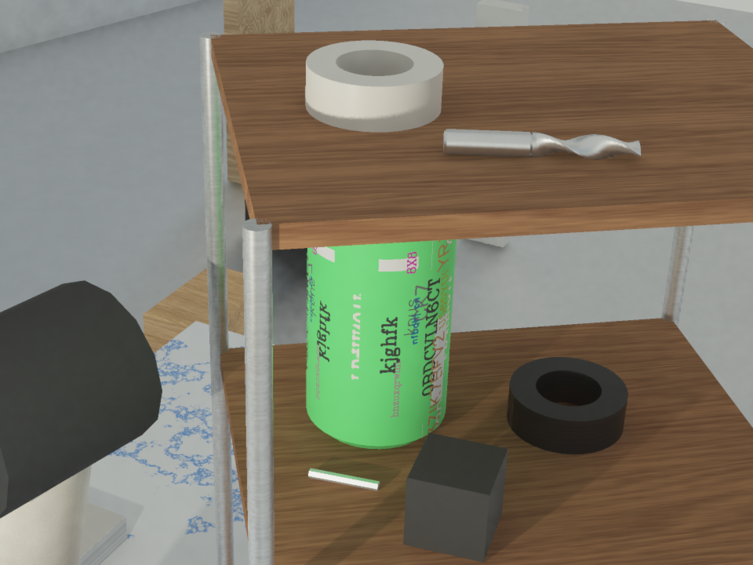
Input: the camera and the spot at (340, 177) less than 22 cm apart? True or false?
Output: False
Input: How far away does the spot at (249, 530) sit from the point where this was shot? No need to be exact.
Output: Approximately 52 cm
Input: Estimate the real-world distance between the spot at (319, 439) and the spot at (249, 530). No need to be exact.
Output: Approximately 13 cm
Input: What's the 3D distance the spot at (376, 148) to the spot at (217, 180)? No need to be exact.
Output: Approximately 16 cm
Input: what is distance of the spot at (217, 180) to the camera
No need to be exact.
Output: Approximately 67 cm
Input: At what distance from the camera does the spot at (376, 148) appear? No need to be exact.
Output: Approximately 52 cm
